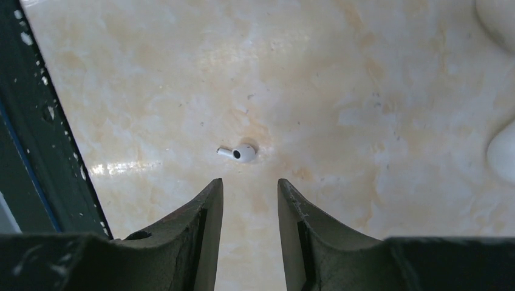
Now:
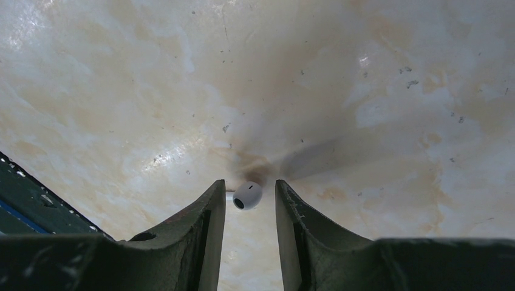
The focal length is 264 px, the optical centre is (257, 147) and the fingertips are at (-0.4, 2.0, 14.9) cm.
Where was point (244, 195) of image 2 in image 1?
[242, 150]
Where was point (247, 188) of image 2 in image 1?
[246, 147]
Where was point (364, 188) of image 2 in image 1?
[326, 175]
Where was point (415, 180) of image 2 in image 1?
[361, 177]
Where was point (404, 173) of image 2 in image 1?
[356, 169]
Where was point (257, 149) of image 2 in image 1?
[265, 119]
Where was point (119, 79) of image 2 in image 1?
[192, 34]
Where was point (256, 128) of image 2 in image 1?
[271, 103]
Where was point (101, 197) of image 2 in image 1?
[107, 126]
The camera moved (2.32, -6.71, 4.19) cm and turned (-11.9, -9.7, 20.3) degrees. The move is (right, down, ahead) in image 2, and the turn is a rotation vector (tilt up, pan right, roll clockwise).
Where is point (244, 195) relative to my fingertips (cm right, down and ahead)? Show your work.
Match in image 1: (242, 150)
Lens distortion: small
With the camera's turn undone = (242, 150) rotated by (11.9, 9.7, -20.3) degrees = (278, 93)
Disparity in y = 93 - 195 = -102 px
Pixels from centre = 93 - 147 = -54 px
Depth = (focal length × move down - pixels from centre × move ahead) / disparity = (264 × (-6.71) - (-54) × 4.19) / (-102) = (-1771.44 - (-226.26)) / (-102) = -1545.18 / (-102) = 15.1 cm
Right of the camera = (x - centre x) × depth / focal length = (244 - 257) × 15.1 / 264 = -0.7 cm
Down from the camera = (y - centre y) × depth / focal length = (195 - 147) × 15.1 / 264 = 2.7 cm
Offset = (right, down, depth) - fingertips = (-0.7, 2.7, 15.1) - (-0.4, 2.0, 14.9) = (-0.3, 0.7, 0.2) cm
Is that point where the fingertips would close? yes
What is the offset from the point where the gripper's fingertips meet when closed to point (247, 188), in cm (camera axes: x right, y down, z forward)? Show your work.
Match in image 1: (246, 147)
Lens distortion: small
With the camera's turn undone = (246, 147) rotated by (11.9, 9.7, -20.3) degrees = (281, 88)
Disparity in y = 88 - 188 = -100 px
Pixels from centre = 88 - 147 = -59 px
Depth = (focal length × move down - pixels from centre × move ahead) / disparity = (264 × (-6.71) - (-59) × 4.19) / (-100) = (-1771.44 - (-247.21)) / (-100) = -1524.23 / (-100) = 15.2 cm
Right of the camera = (x - centre x) × depth / focal length = (247 - 257) × 15.2 / 264 = -0.6 cm
Down from the camera = (y - centre y) × depth / focal length = (188 - 147) × 15.2 / 264 = 2.4 cm
Offset = (right, down, depth) - fingertips = (-0.6, 2.4, 15.2) - (-0.4, 2.0, 14.9) = (-0.2, 0.4, 0.3) cm
Is that point where the fingertips would close? yes
